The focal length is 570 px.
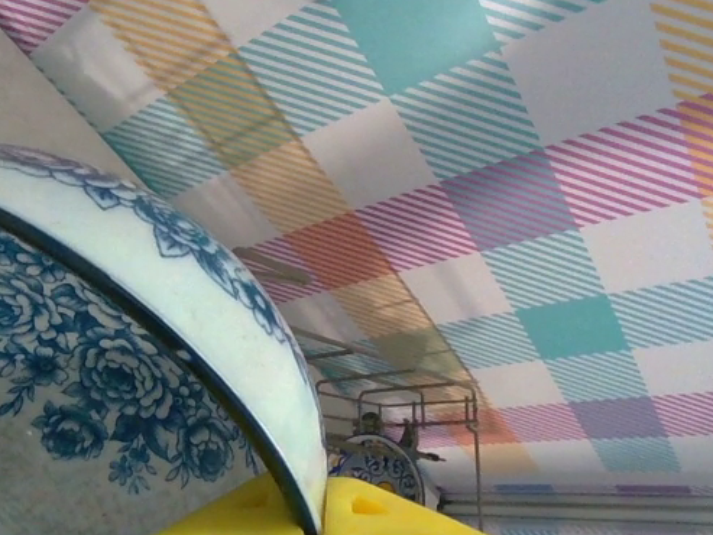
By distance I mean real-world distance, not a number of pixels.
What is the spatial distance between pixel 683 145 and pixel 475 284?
0.702 ft

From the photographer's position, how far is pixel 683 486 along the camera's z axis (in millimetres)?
755

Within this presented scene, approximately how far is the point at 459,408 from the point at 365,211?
337 millimetres

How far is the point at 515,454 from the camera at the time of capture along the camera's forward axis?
801mm

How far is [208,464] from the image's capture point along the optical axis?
0.409ft

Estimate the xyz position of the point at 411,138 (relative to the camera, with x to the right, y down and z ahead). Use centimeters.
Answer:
(4.3, -10.3, 46.4)

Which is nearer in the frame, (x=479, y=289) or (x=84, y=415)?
(x=84, y=415)

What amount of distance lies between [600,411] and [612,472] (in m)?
0.15

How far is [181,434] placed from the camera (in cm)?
12.8

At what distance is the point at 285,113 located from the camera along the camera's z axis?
0.47 meters

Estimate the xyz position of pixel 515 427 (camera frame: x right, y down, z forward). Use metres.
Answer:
(0.206, 0.208, 0.745)

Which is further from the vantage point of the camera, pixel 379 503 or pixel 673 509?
pixel 673 509

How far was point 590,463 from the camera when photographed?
76.9 cm

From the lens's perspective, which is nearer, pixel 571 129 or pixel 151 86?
pixel 571 129

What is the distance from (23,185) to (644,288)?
0.55 m

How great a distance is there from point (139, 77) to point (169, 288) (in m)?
0.46

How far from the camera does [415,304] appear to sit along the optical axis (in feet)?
2.01

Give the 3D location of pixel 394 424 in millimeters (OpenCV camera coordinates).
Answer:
(47, 200, 718)

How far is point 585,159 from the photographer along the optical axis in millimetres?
444

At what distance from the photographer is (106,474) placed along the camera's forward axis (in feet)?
0.43

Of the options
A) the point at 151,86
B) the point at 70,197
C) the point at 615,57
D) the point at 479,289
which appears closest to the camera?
the point at 70,197

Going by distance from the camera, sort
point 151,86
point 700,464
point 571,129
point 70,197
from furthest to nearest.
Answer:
point 700,464
point 151,86
point 571,129
point 70,197

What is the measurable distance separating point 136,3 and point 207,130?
114 mm
